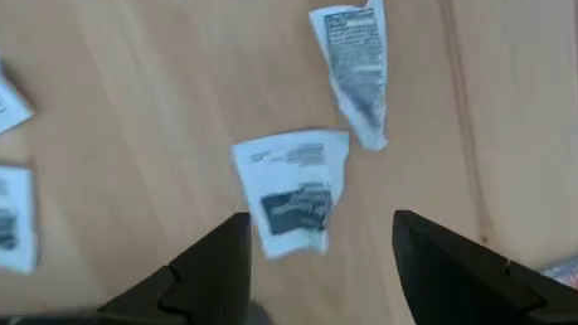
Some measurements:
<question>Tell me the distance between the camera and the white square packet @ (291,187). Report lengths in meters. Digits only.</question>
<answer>0.181</answer>
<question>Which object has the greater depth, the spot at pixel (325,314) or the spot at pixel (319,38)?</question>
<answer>spot at pixel (325,314)</answer>
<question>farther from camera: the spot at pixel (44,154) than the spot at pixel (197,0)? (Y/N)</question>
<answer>Y.</answer>
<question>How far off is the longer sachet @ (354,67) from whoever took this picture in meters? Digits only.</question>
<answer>0.161</answer>
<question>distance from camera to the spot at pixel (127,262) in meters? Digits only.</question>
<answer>0.202</answer>
